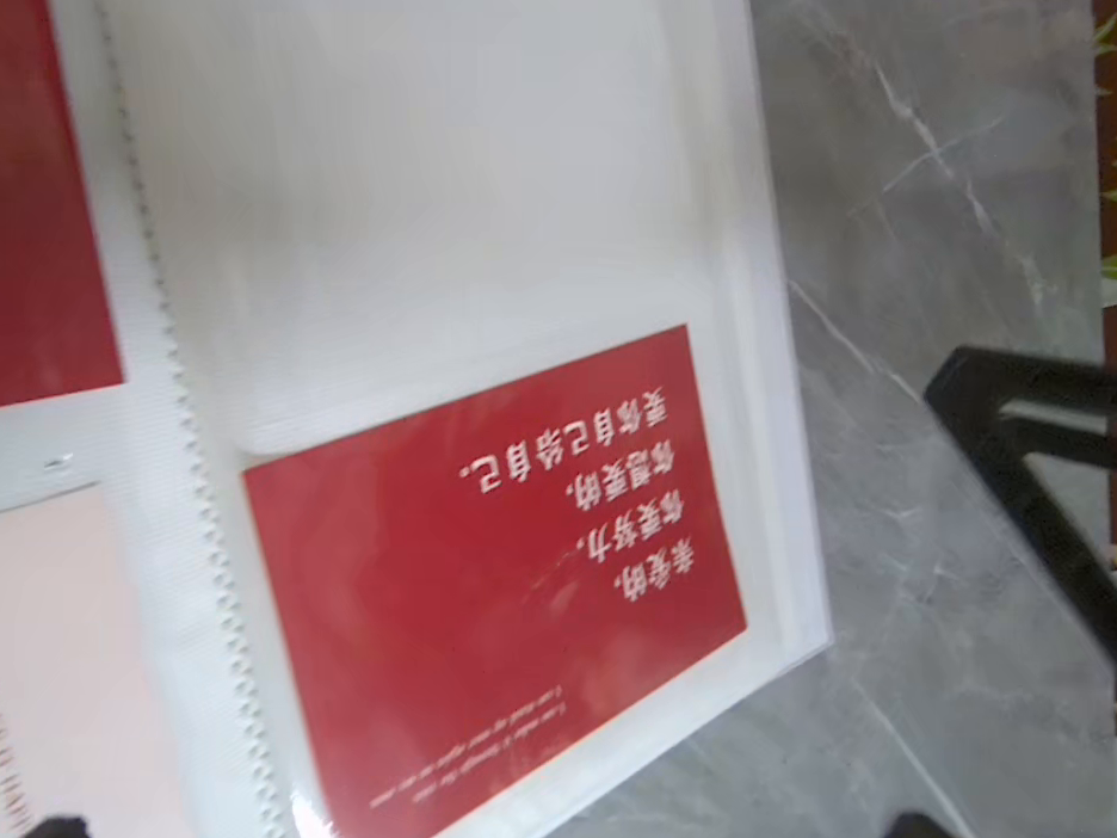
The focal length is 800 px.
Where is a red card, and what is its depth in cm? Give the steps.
Position in the image: (495, 549)
Opposite edges: (452, 403), (566, 748)
Apparent size = √((566 - 452)² + (748 - 403)²) = 363 px
True size ≈ 9.6 cm
Depth = focal length · true size / apparent size = 800 · 9.6 / 363 = 21.2 cm
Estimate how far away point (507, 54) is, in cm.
22.5
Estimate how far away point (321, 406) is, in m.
0.19
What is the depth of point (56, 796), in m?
0.17
